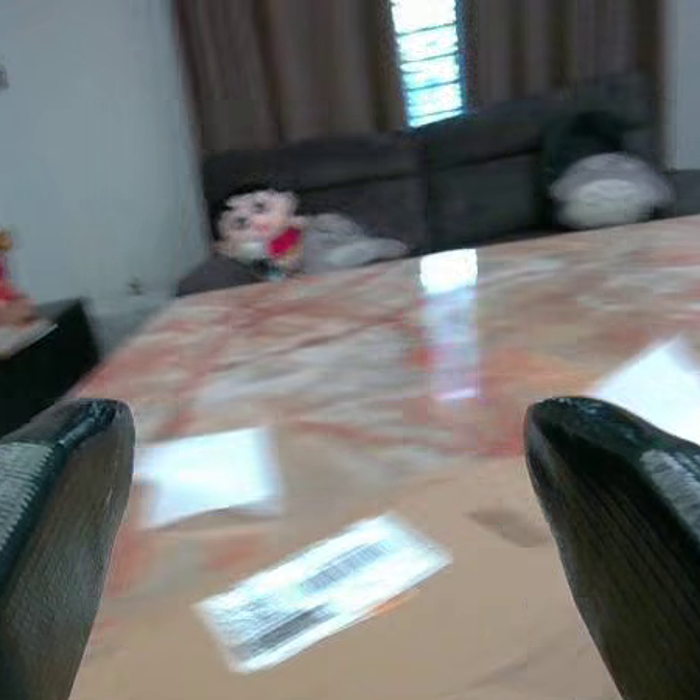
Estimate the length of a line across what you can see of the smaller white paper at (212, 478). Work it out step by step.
Real size ≈ 9.1 cm
Endpoints: (149, 487), (277, 469)
Size in the image = √((277 − 149)² + (487 − 469)²) = 129 px
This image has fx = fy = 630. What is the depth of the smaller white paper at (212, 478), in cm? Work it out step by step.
Distance = focal length × real size ÷ size in the image = 630 × 9.1 ÷ 129 = 44.4 cm
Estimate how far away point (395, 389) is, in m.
0.521
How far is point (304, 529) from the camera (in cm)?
35.8
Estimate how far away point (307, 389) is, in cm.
55.7
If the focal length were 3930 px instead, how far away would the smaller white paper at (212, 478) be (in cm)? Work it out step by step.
Distance = focal length × real size ÷ size in the image = 3930 × 9.1 ÷ 129 = 277.2 cm
